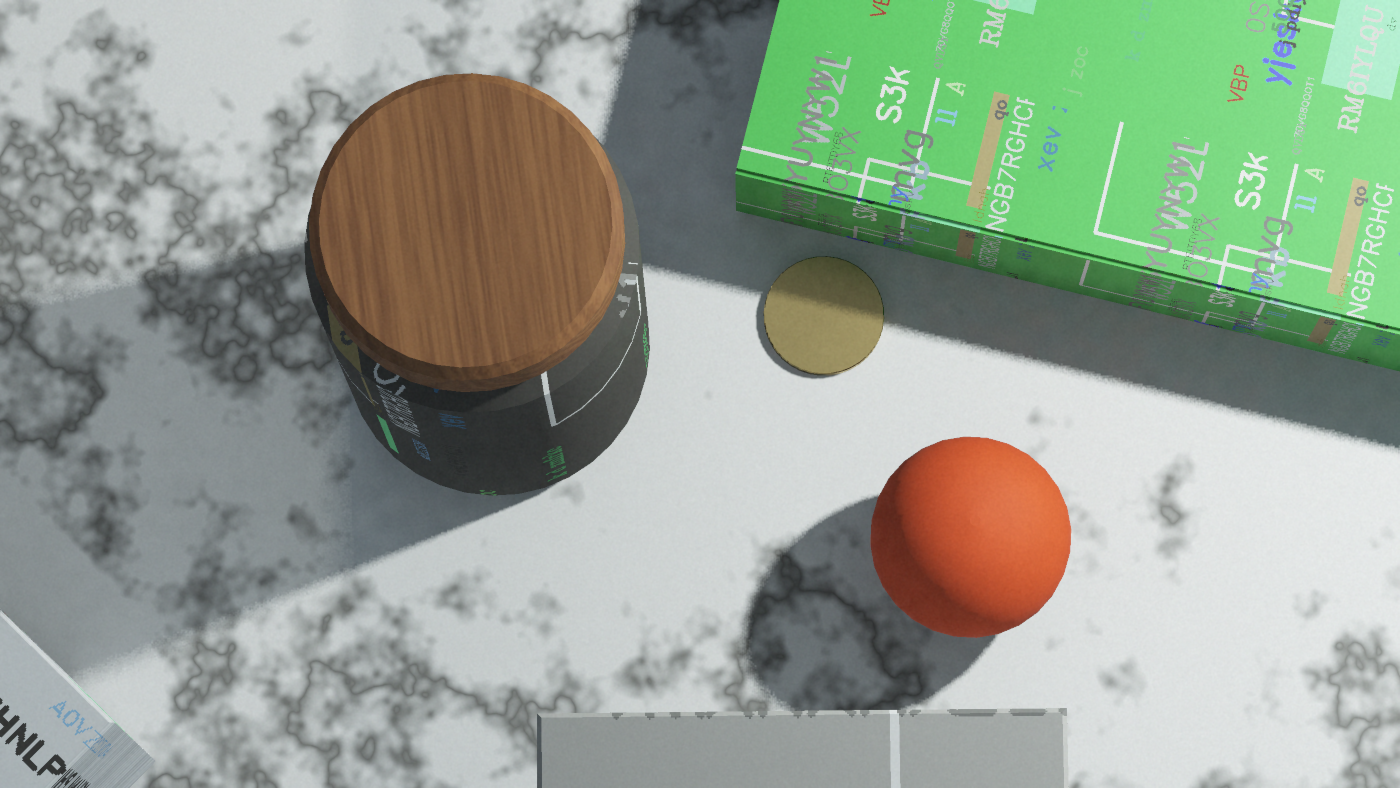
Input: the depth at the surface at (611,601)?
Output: roughly 97.3 centimeters
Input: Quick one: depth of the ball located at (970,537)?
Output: roughly 93.4 centimeters
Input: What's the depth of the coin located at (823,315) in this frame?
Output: roughly 98.1 centimeters
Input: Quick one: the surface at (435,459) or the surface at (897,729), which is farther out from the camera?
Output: the surface at (435,459)
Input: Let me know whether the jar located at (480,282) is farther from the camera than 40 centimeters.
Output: yes
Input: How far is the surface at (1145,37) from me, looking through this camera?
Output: roughly 95.9 centimeters
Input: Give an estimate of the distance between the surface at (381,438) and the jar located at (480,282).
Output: roughly 10.3 centimeters
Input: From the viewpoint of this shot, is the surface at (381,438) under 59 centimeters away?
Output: no
